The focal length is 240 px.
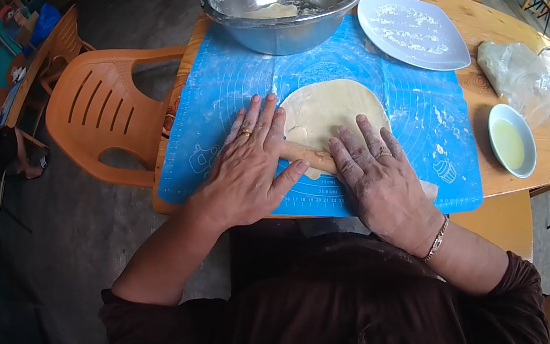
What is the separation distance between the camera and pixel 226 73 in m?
0.377

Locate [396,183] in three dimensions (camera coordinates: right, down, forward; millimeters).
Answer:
(128, 13, 229)

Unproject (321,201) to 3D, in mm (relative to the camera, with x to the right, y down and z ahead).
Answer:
(60, 39, 300)

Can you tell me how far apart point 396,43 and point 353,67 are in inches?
4.40

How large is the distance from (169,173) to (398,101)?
370 mm

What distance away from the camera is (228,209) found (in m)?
0.250

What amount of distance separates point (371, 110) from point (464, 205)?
20.4 cm

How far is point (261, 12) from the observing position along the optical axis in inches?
13.95

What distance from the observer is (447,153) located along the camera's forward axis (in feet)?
0.946

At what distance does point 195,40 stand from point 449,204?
541 mm

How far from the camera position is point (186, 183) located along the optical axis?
13.00 inches

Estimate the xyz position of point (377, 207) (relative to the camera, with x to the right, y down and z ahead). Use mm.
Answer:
(105, 38, 231)

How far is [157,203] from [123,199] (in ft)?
3.242

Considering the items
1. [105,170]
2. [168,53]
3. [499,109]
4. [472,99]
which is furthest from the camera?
[168,53]

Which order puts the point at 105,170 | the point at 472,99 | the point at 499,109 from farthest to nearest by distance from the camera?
the point at 105,170 → the point at 472,99 → the point at 499,109

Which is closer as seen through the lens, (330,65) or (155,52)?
(330,65)

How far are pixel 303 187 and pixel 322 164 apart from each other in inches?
1.58

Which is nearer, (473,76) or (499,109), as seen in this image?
(499,109)

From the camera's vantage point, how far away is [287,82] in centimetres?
35.6

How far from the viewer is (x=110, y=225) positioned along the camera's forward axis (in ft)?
3.305

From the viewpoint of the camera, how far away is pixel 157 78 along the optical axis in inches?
48.66

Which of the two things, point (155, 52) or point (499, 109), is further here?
point (155, 52)

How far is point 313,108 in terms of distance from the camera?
1.096 ft
